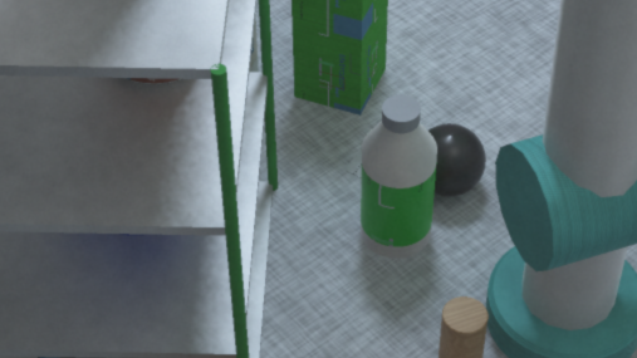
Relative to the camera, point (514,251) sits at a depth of 1.124 metres.
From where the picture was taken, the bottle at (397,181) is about 1.095 metres away.
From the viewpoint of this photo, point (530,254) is 1.004 metres away.
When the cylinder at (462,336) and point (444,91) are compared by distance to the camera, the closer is the cylinder at (462,336).
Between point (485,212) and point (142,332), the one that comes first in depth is point (142,332).
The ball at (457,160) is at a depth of 1.166 metres.
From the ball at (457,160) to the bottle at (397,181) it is 0.091 metres.
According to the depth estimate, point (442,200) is 1.208 metres from the camera.
